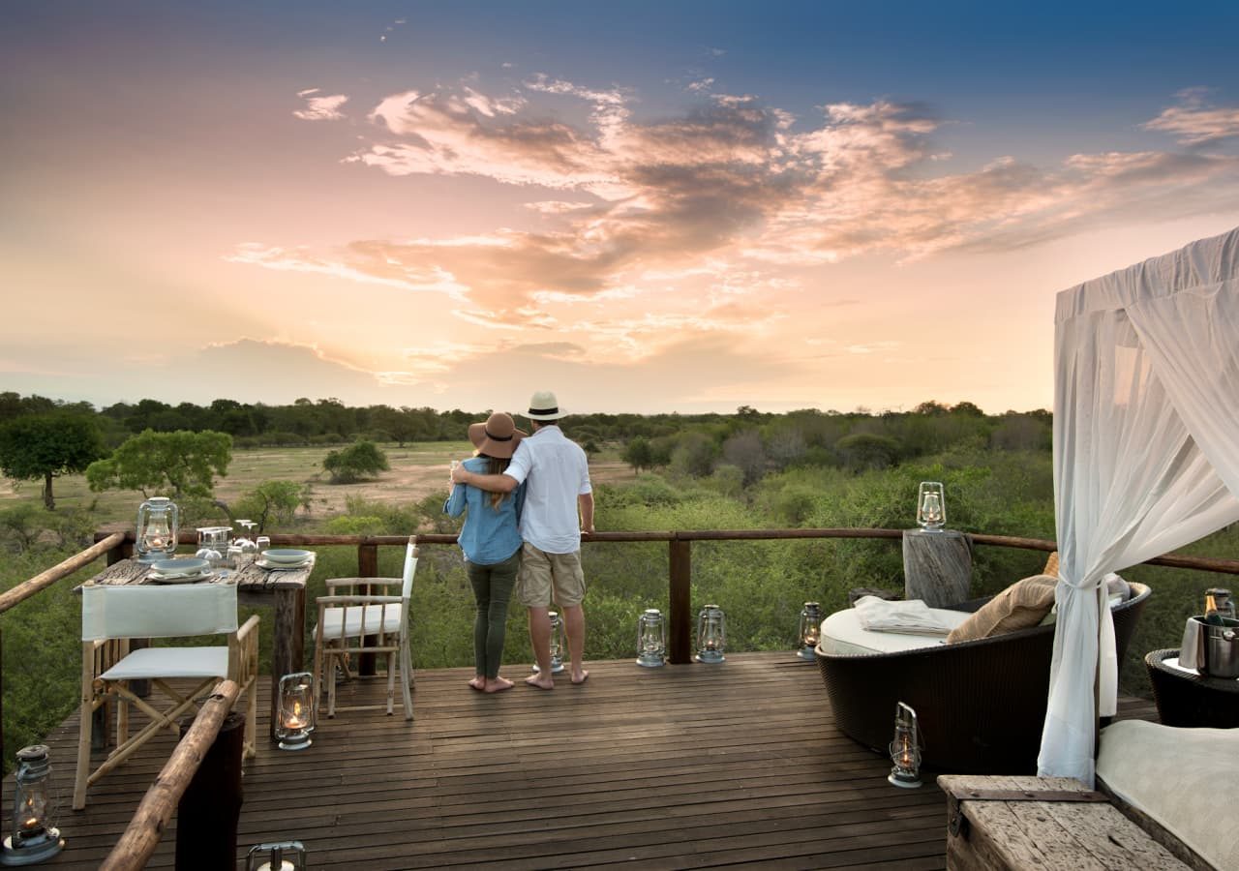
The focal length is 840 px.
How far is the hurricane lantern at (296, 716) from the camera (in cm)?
407.0
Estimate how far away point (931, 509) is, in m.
5.551
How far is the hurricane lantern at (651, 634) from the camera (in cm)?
557.4
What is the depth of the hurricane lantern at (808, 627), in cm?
577.7
